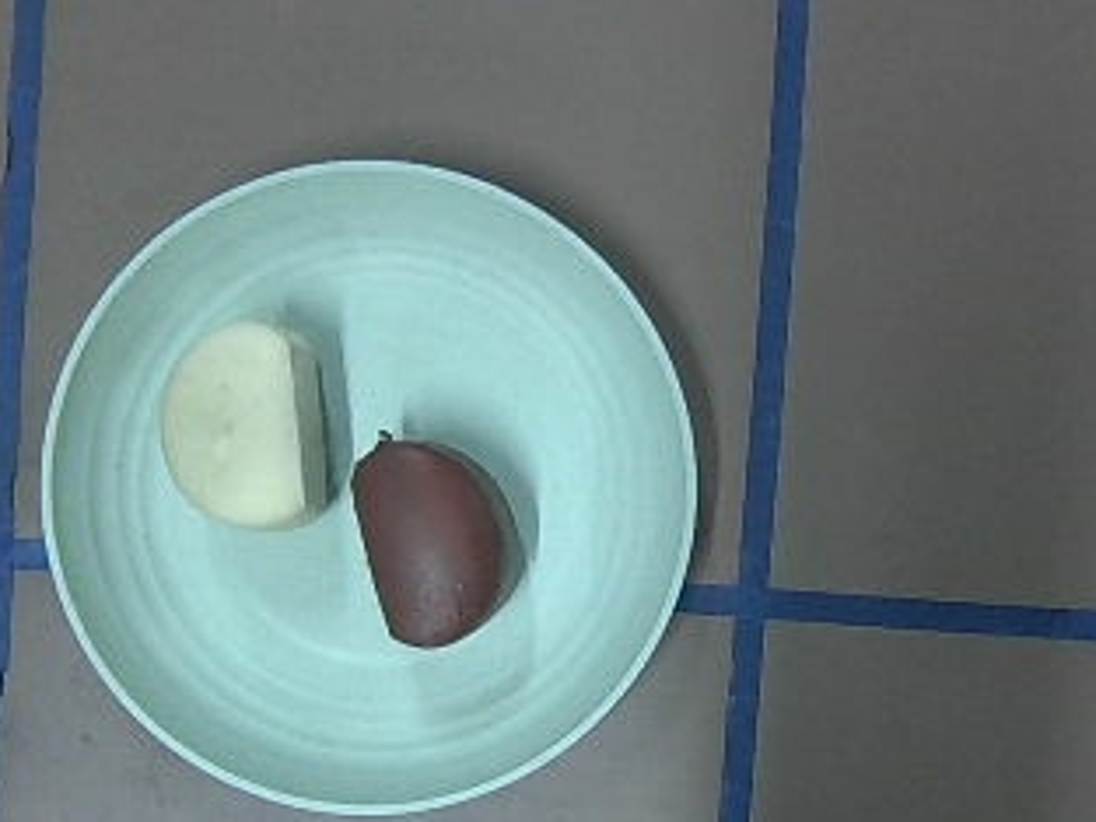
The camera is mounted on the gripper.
**Question:** How wide is the brown bun at (439, 543) from the gripper's point of view (cm)?
**Answer:** About 4.2 cm

**Question:** Is the breadth of the cream bun at (250, 421) smaller than 10 cm? True or false?
**Answer:** True

**Question:** In the real world, how long is the brown bun at (439, 543) (cm)?
**Answer:** About 6.2 cm

**Question:** Distance, the brown bun at (439, 543) to the cream bun at (250, 421) (cm)?
**Answer:** About 6.7 cm

